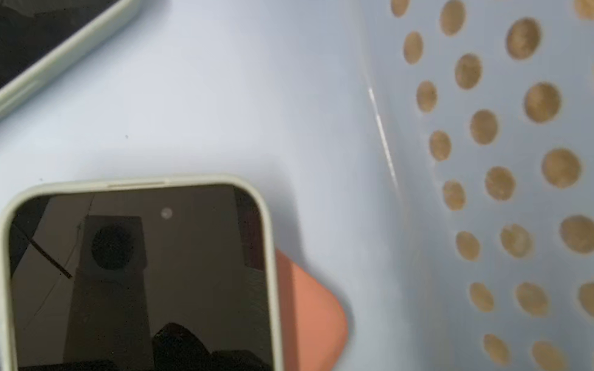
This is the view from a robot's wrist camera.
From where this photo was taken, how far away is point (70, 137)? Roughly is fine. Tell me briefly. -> That's 12 cm.
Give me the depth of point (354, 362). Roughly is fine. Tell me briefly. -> The depth is 15 cm.
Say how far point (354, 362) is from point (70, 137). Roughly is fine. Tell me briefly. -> About 12 cm.
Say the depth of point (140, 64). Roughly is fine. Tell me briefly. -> Estimated at 13 cm.
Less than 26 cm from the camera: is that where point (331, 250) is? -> yep
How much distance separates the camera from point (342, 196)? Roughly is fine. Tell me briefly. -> Its depth is about 15 cm.
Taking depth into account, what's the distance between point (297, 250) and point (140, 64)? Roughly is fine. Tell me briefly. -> Roughly 8 cm in a straight line.
